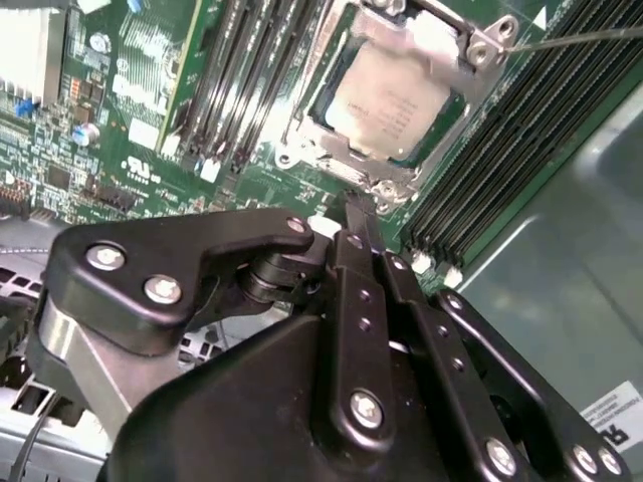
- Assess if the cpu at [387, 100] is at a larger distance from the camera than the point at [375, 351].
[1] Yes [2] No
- 1
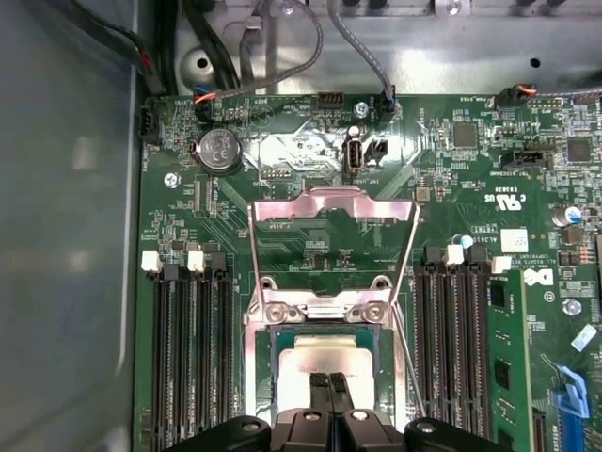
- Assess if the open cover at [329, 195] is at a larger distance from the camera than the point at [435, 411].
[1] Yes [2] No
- 2
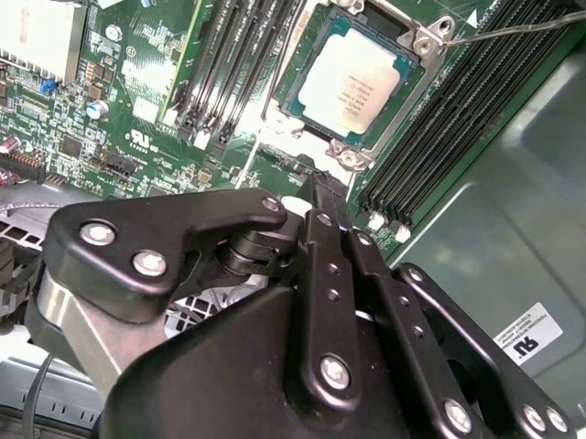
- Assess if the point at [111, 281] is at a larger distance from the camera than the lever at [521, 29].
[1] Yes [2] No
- 2
